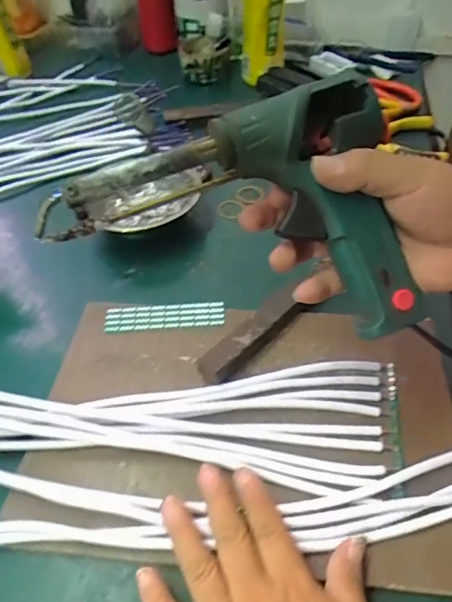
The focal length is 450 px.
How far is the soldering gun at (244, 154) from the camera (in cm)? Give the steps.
Edges: (53, 236), (397, 236)
Actual size: about 19.5 cm
Apparent size = 397 - 53 = 344 px
Distance from the camera = focal length * actual size / apparent size = 450 * 19.5 / 344 = 25.5 cm
